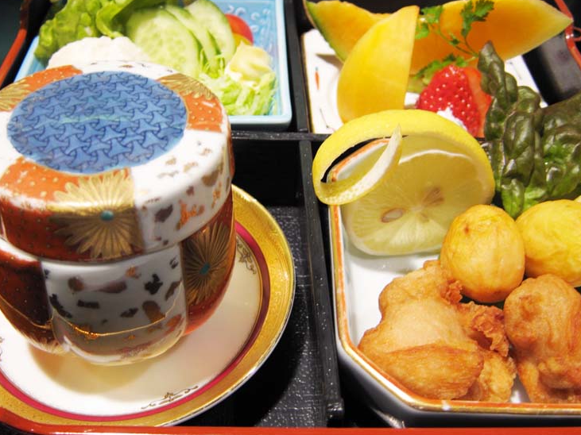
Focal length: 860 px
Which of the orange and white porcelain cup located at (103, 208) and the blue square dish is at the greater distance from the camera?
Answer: blue square dish
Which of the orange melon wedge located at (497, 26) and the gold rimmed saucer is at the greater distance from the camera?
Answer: orange melon wedge
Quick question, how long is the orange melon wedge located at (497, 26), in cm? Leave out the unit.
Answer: 12
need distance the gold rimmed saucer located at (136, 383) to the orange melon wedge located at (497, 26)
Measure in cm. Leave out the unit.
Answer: 25
